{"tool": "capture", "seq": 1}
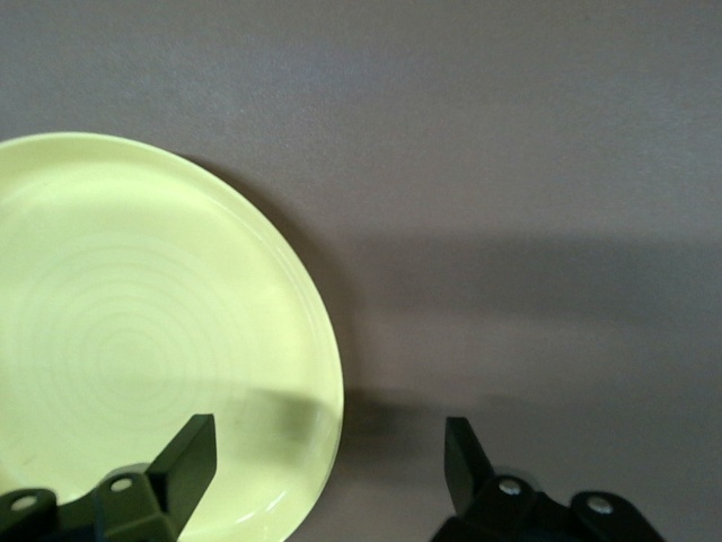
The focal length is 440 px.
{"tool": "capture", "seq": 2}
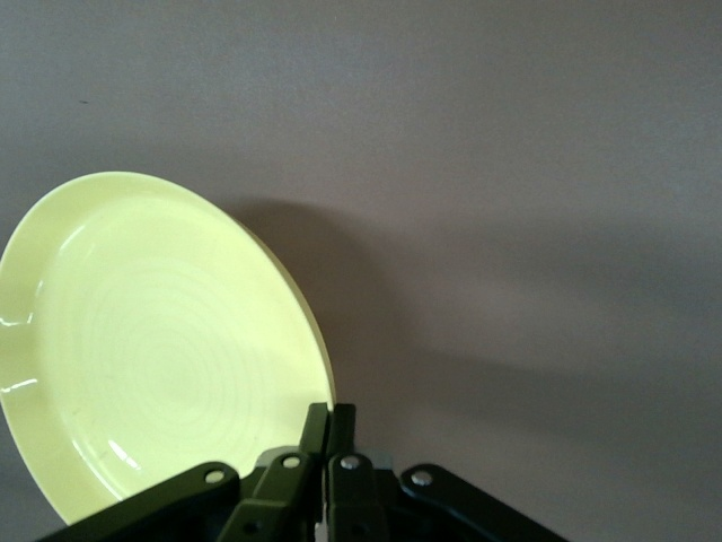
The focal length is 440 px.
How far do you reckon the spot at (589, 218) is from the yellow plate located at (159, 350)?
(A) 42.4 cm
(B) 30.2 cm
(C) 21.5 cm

C

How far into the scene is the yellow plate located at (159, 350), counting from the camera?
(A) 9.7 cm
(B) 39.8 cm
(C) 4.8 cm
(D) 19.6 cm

D

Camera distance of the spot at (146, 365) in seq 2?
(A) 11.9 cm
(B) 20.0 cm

B

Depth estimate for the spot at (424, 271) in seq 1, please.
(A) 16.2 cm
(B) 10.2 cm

A

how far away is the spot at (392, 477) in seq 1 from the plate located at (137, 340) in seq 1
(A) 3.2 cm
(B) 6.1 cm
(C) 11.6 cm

C

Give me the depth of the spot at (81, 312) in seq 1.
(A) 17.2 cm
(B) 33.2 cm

A

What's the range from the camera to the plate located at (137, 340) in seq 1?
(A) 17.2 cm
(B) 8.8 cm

A

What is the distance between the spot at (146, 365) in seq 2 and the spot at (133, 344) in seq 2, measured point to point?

1.1 cm

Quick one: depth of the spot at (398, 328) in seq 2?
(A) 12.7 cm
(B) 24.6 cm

B

